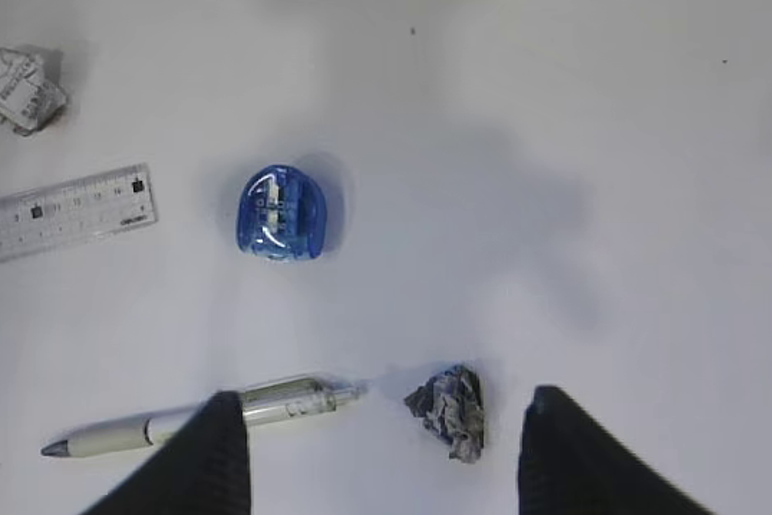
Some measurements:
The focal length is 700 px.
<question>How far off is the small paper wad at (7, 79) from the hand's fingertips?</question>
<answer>Approximately 283 mm.</answer>
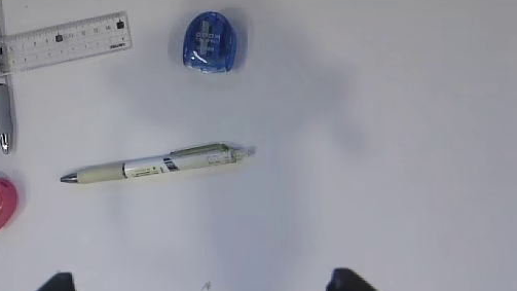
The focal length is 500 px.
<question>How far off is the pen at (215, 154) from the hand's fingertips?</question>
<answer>Approximately 244 mm.</answer>
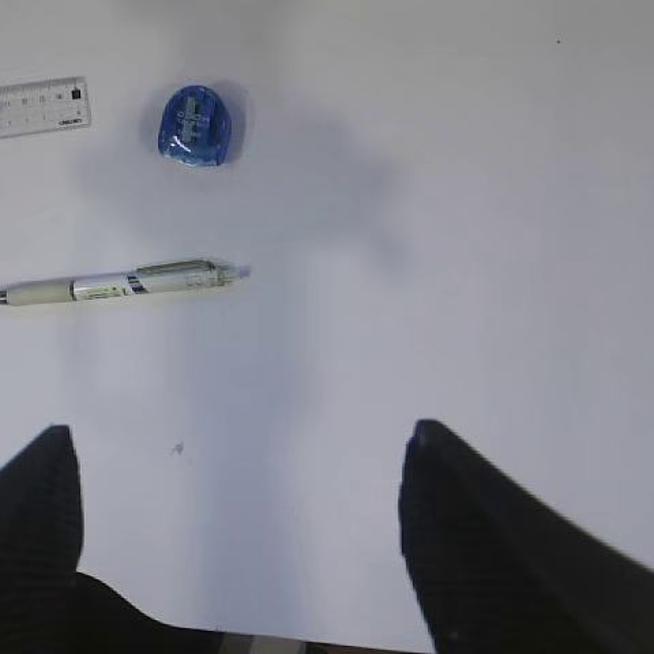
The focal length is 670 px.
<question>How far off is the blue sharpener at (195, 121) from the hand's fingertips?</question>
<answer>Approximately 264 mm.</answer>
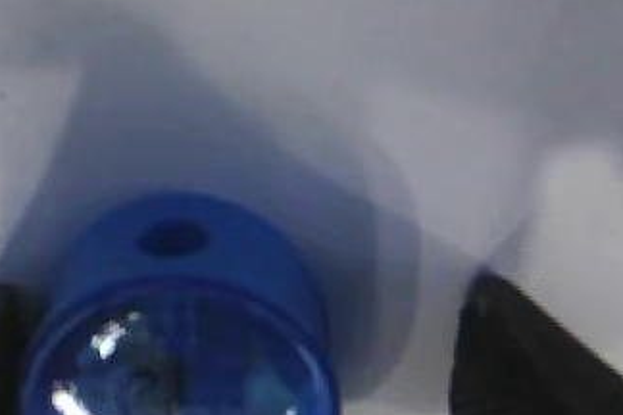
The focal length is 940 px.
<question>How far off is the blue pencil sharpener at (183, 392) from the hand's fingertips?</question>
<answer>Approximately 21 mm.</answer>
